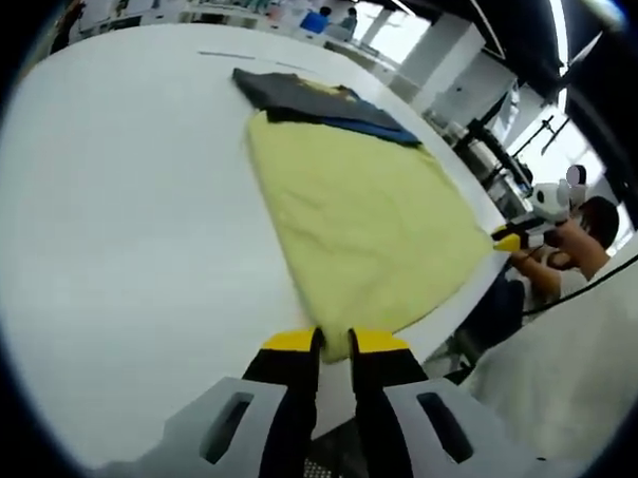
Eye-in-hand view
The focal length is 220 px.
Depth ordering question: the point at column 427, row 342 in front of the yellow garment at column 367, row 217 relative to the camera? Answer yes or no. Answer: yes
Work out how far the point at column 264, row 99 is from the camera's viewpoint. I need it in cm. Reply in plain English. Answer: Estimated at 22.7 centimeters.
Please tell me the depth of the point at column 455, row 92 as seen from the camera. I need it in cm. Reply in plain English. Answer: Maybe 317.4 centimeters.
